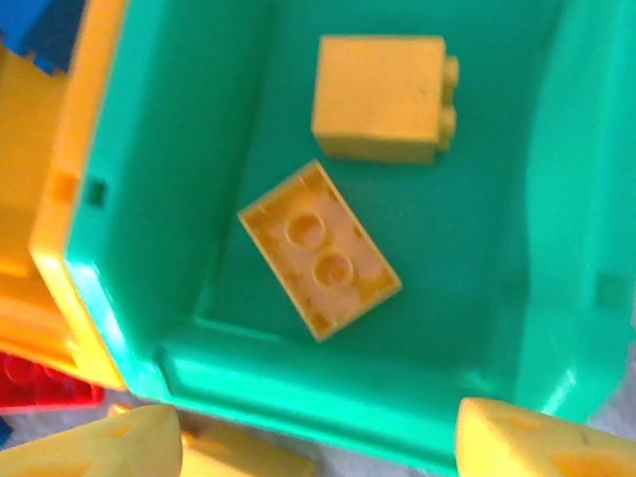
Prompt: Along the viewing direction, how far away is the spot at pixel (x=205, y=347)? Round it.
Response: 15 cm

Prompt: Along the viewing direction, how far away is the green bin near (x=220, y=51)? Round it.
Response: 15 cm

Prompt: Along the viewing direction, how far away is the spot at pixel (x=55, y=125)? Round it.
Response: 21 cm

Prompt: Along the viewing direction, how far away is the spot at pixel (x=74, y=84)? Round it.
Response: 12 cm

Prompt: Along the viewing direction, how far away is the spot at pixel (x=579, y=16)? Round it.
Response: 13 cm

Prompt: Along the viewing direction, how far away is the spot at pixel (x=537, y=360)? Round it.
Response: 12 cm

